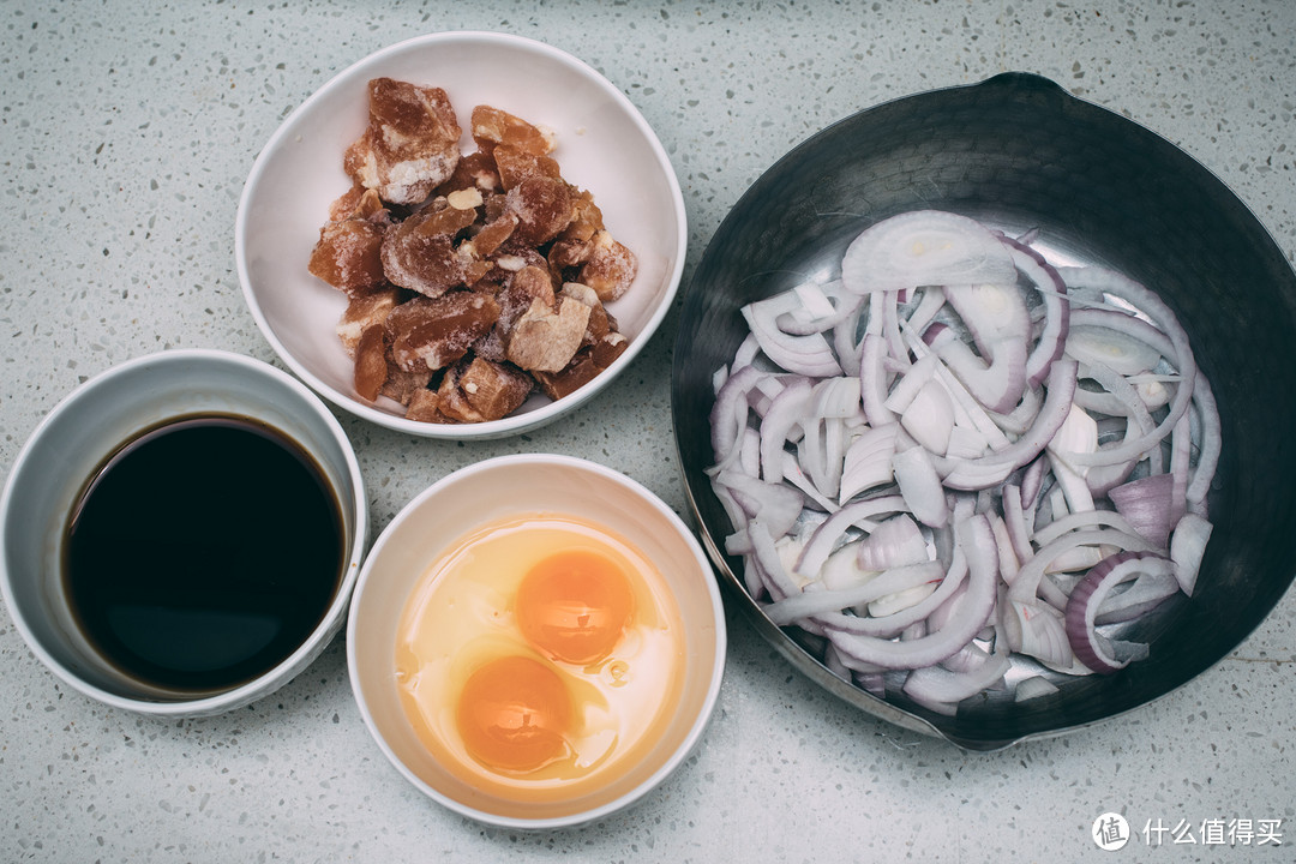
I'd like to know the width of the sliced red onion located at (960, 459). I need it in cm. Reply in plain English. Around 16.7 cm across.
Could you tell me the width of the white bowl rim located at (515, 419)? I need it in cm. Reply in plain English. The white bowl rim located at (515, 419): about 14.6 cm.
